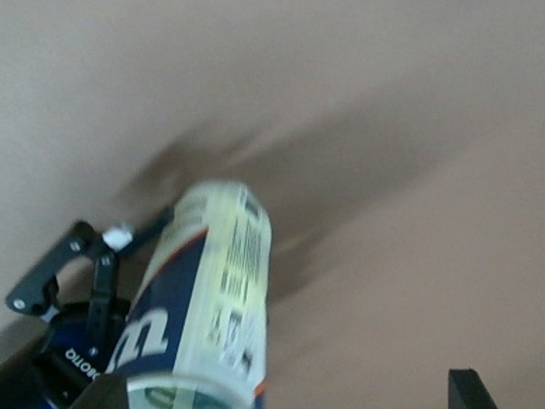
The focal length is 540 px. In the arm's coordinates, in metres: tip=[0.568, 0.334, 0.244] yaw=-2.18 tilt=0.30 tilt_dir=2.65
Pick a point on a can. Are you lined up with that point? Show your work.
Can: at (203, 335)
Going straight down, the gripper lands at: (293, 130)
Error right in the picture ≈ -0.038 m
Error up in the picture ≈ -0.030 m
Picture right, in the arm's axes = (cos(yaw), sin(yaw)) = (cos(-2.18), sin(-2.18)) = (-0.572, -0.820)
Picture up, in the arm's axes = (-sin(yaw), cos(yaw)) = (0.820, -0.572)
Move = error right × picture right + error up × picture up = -0.038 × (-0.572, -0.820) + (-0.030) × (0.820, -0.572) = (-0.003, 0.048) m
Target = tip + move = (0.568, 0.334) + (-0.003, 0.048) = (0.565, 0.382) m
Length of the move = √((-0.003)² + 0.048²) = 0.048 m
Lined up (within 0.02 m)? 0.048 ≥ 0.02, so no
